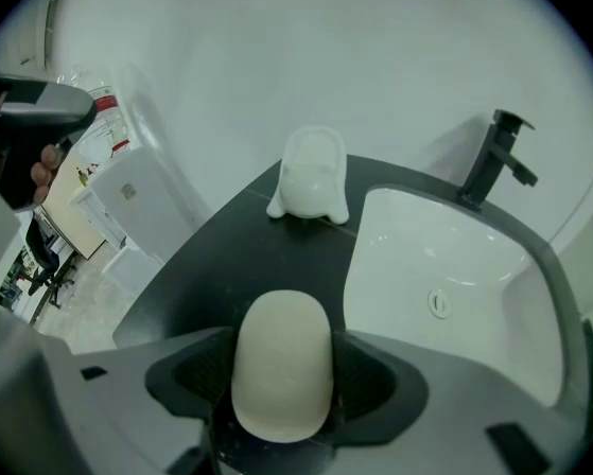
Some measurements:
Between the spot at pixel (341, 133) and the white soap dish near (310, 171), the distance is 218 mm.
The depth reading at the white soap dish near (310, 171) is 172 mm.
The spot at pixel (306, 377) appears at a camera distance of 69 mm.
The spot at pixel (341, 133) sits 309 mm from the camera.
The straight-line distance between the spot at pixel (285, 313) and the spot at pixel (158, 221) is 850 mm.
